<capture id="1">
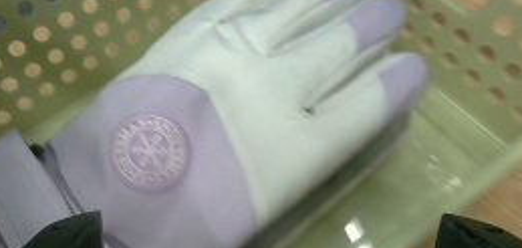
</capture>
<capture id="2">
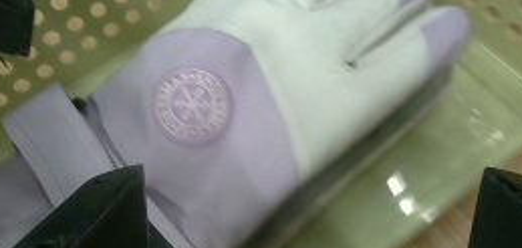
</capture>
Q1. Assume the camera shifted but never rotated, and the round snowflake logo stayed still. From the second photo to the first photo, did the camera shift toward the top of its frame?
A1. Yes.

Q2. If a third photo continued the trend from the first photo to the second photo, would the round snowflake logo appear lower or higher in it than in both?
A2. Higher.

